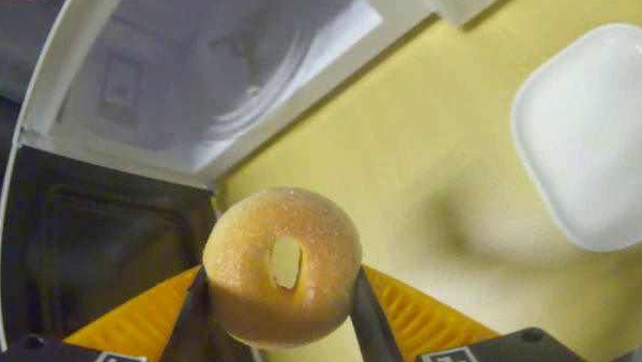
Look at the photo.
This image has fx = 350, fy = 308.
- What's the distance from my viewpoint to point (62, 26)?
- 167 mm
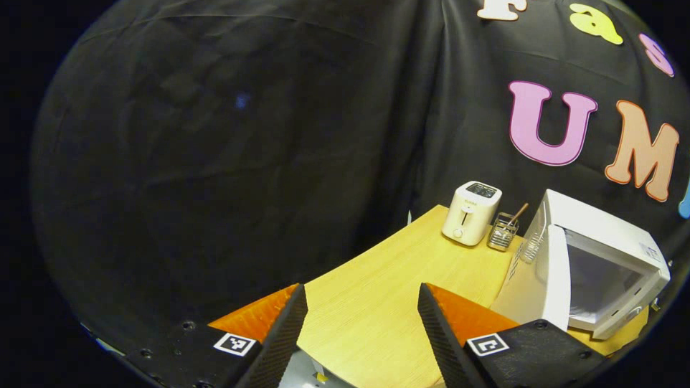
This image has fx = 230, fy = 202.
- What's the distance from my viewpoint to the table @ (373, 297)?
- 386 mm
